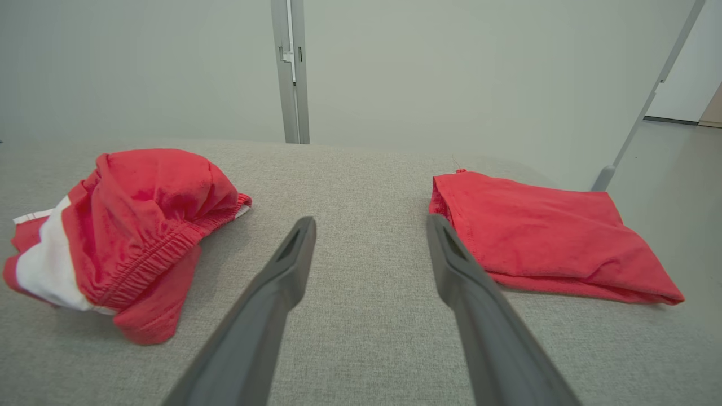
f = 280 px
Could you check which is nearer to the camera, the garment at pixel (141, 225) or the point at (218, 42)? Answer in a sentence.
Comparing the garment at pixel (141, 225) with the point at (218, 42), the nearer to the camera is the garment at pixel (141, 225).
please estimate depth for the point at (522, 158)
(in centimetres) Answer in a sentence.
In camera coordinates, the point at (522, 158) has a depth of 86.3cm.
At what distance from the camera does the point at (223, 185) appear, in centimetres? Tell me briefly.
The point at (223, 185) appears at a camera distance of 23.4cm.
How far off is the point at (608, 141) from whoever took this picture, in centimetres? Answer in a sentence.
From the viewpoint of this photo, the point at (608, 141) is 81.8cm away.
